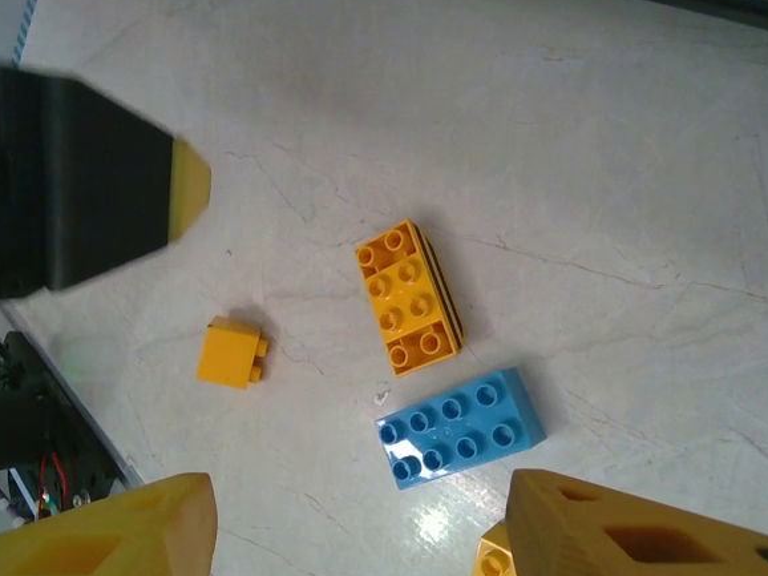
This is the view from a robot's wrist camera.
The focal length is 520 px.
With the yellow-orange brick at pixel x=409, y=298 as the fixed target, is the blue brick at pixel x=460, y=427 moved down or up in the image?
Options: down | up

up

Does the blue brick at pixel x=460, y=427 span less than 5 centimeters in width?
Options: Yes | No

Yes

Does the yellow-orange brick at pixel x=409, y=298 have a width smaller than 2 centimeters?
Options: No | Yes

No

